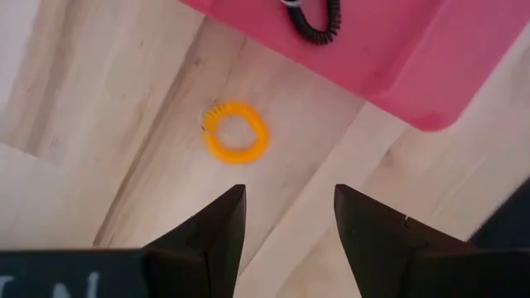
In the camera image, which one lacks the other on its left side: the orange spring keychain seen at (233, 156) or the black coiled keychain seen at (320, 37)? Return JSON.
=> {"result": "the orange spring keychain"}
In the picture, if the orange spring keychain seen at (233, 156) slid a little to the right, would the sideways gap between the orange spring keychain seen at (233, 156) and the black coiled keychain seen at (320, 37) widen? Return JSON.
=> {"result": "no"}
